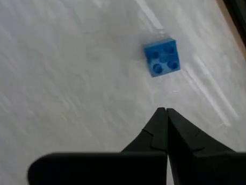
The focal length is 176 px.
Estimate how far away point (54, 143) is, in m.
0.220
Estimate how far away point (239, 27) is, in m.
0.193
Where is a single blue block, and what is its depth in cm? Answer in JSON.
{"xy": [161, 57], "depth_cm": 19.0}
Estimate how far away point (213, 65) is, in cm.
21.0
